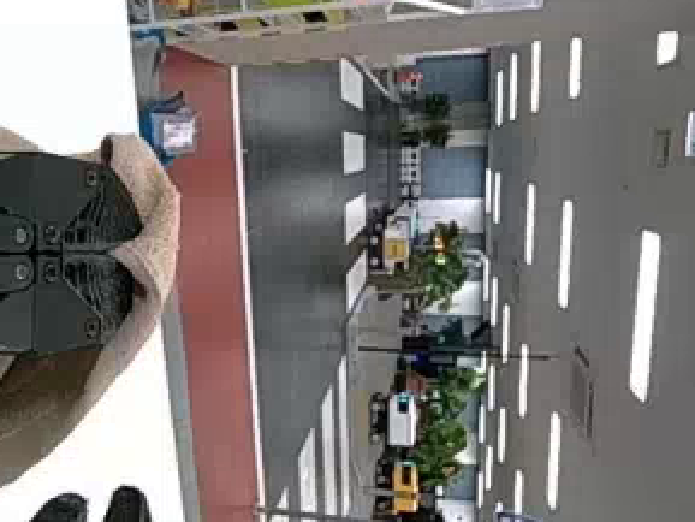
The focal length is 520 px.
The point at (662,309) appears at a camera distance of 12.3 ft.
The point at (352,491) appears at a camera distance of 24.4 ft.
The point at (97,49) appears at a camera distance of 1.8 ft.
